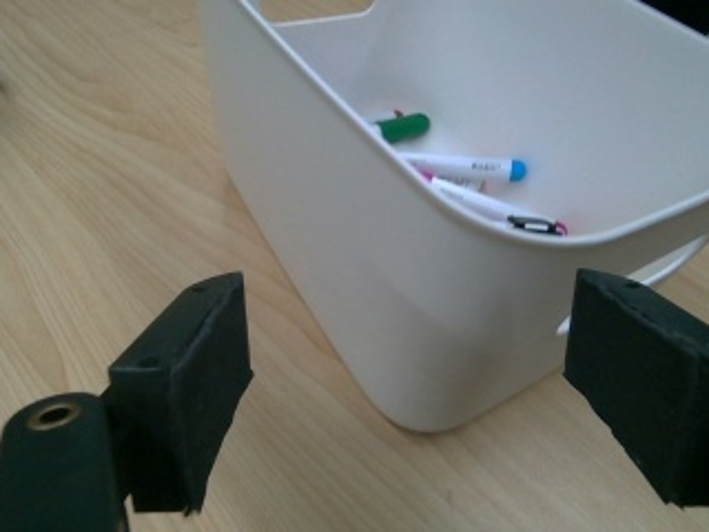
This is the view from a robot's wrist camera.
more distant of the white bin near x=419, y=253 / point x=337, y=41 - Point x=337, y=41
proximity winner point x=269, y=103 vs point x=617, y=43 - Point x=269, y=103
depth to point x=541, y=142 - 30.1 cm
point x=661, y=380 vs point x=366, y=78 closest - Point x=661, y=380
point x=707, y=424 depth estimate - 6.5 cm
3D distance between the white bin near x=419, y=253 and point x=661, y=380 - 8.1 cm
